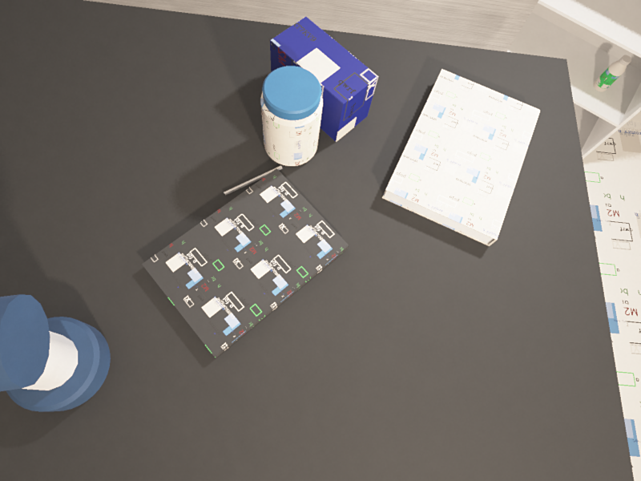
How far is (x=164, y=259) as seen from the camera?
47.5cm

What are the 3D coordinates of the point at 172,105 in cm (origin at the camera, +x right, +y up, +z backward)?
(-18.9, 17.3, -56.0)

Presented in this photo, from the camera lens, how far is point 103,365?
1.398ft

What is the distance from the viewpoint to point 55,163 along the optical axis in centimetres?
51.9

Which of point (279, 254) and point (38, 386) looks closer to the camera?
point (38, 386)

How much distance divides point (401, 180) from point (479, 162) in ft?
0.344

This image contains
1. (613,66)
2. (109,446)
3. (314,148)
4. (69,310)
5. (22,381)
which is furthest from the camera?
(613,66)

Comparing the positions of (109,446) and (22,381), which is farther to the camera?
(109,446)

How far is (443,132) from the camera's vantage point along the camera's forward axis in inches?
21.71

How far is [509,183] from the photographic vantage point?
0.532 m

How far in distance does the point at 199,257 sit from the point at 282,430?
19.9 cm

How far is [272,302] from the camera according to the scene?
0.467 metres

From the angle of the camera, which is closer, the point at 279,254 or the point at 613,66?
the point at 279,254

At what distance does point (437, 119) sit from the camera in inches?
21.96

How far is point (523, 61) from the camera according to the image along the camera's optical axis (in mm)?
633

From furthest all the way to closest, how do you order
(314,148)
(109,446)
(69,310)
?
(314,148) > (69,310) > (109,446)

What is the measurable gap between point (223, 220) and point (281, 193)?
0.243 feet

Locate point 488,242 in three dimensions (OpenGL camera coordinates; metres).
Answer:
(0.200, -0.002, -0.521)

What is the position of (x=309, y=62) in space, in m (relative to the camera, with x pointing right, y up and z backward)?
(-0.012, 0.205, -0.505)

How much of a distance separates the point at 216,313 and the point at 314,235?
0.137 metres

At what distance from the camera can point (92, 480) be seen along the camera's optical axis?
407 mm

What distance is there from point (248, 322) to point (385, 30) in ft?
2.174

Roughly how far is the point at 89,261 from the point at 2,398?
5.96 inches
